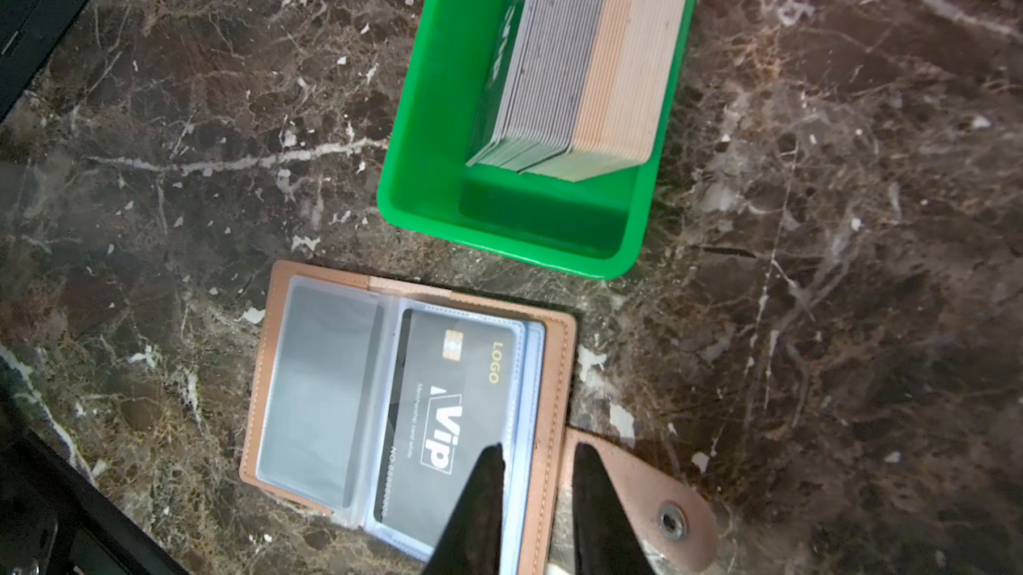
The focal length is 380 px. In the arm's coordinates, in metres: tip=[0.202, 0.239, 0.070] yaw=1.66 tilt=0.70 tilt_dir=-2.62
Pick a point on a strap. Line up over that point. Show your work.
Strap: pixel (642, 489)
Spot straight below the gripper: (580, 409)
Gap right in the picture ≈ 0.022 m
Gap up in the picture ≈ -0.021 m
Picture right, in the arm's axes = (cos(yaw), sin(yaw)) = (cos(1.66), sin(1.66)) = (-0.089, 0.996)
Picture up, in the arm's axes = (-sin(yaw), cos(yaw)) = (-0.996, -0.089)
Move = gap right × picture right + gap up × picture up = 0.022 × (-0.089, 0.996) + (-0.021) × (-0.996, -0.089) = (0.019, 0.024) m
New position = tip + move = (0.202, 0.239) + (0.019, 0.024) = (0.221, 0.263) m
Distance to move = √(0.019² + 0.024²) = 0.031 m
Lined up already (within 0.02 m)? 0.031 ≥ 0.02, so no
